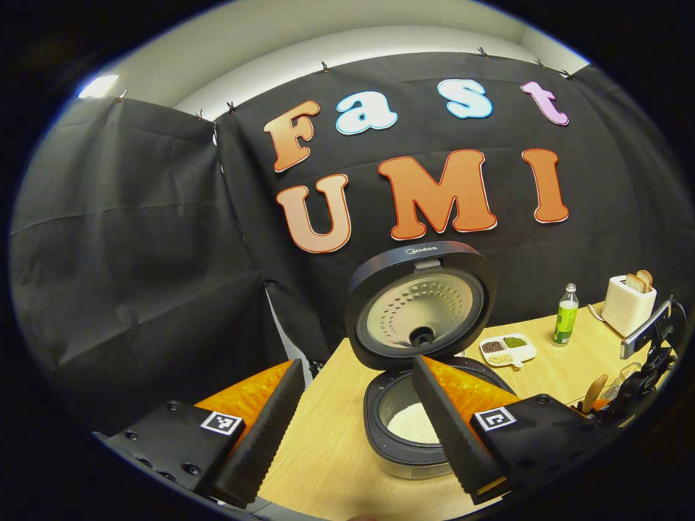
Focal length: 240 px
Prompt: In this picture, how far from the camera is point (426, 219)? Measure in meters.
Response: 0.732 meters

Prompt: In this picture, how far from the camera is point (284, 166)? Measure in meters.
Response: 0.894 meters

Prompt: In this picture, how far from the camera is point (365, 131)? Measure in meters.
Response: 0.736 meters

Prompt: In this picture, how far from the camera is point (521, 384)? Measure in meters.
Response: 0.349 meters

Prompt: In this picture, how far from the camera is point (465, 186)? Measure in meters.
Response: 0.648 meters

